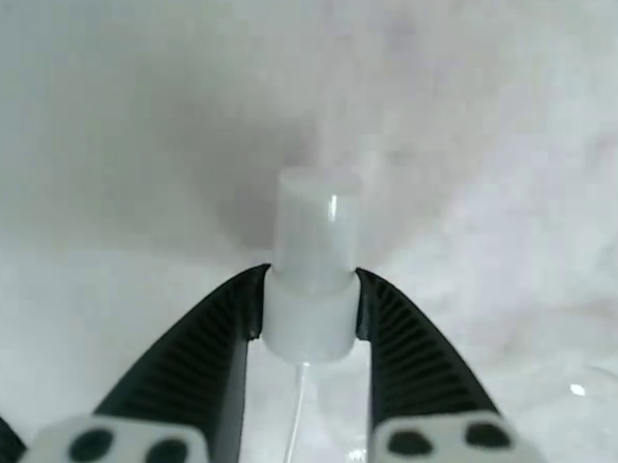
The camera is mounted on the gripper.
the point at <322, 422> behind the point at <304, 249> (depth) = 6.3 cm
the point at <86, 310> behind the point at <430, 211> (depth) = 2.2 cm
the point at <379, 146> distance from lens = 12.8 cm
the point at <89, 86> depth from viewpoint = 12.4 cm
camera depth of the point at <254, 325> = 12.4 cm
